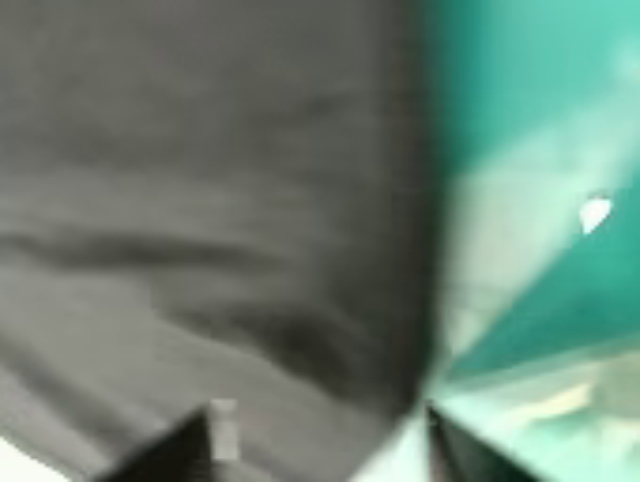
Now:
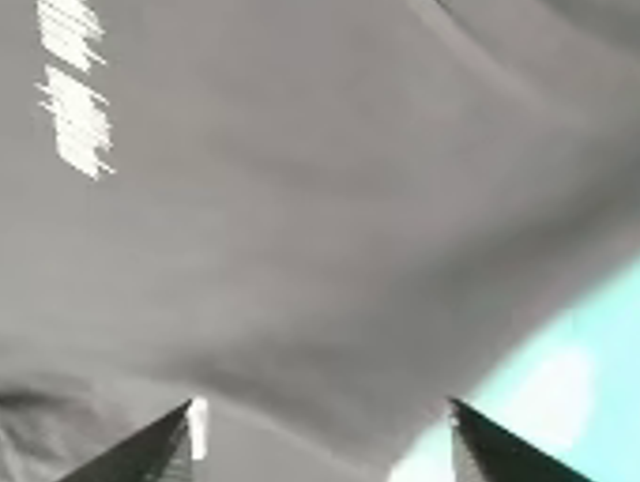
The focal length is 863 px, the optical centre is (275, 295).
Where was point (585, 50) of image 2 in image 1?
out of view
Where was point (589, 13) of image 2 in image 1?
out of view
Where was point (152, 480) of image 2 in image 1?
on the gripper
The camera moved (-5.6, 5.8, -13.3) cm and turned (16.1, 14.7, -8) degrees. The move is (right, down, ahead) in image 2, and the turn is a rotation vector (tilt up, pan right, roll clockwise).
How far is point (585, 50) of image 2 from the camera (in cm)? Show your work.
Same point in image 1: out of view, so can't triangulate
Estimated depth: about 21.7 cm
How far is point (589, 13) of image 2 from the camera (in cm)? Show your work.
Same point in image 1: out of view, so can't triangulate
Estimated depth: about 21.3 cm
